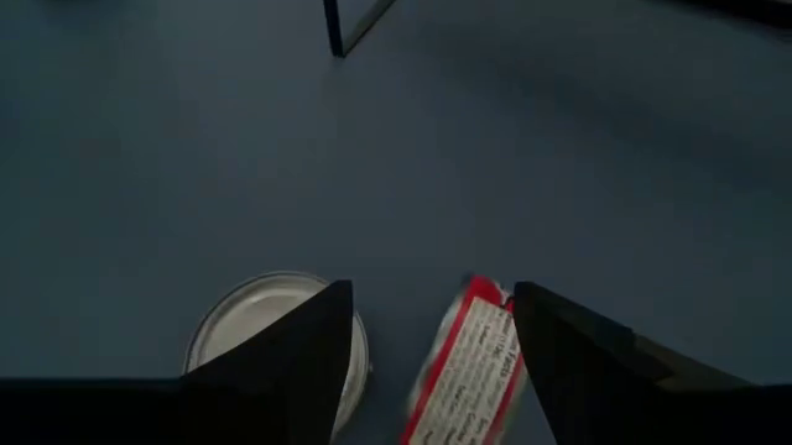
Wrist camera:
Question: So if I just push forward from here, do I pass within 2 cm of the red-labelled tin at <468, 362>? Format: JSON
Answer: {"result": false}

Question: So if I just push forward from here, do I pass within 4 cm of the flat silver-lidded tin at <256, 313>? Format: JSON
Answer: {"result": false}

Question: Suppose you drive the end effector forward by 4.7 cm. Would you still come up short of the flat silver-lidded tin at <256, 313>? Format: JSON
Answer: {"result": true}

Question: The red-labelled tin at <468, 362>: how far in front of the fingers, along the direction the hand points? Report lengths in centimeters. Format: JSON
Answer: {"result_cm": 1.5}

